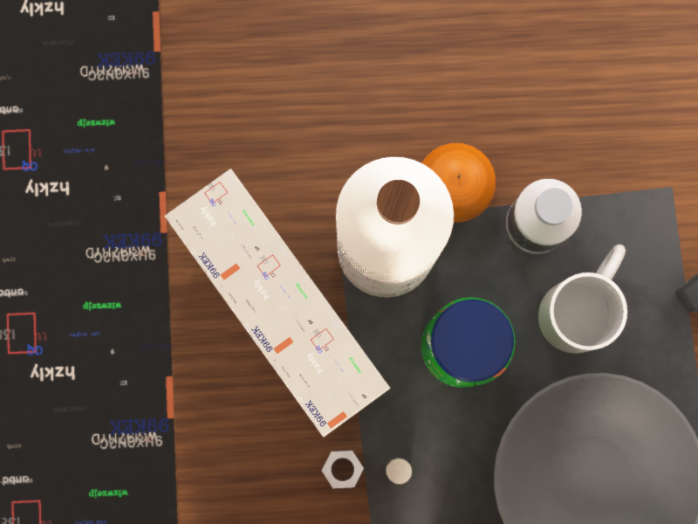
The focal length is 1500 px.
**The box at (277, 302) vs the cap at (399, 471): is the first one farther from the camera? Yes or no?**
no

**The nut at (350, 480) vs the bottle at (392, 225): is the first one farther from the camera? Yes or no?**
yes

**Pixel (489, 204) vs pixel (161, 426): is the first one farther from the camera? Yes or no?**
no

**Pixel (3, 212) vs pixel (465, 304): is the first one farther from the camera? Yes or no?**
yes

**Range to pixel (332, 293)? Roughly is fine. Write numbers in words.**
one hundred thirty-five centimetres

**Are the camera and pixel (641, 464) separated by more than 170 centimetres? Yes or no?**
no

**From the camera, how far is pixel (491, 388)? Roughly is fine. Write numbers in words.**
one hundred thirty-four centimetres

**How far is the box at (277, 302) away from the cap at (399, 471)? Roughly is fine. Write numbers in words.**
thirty centimetres

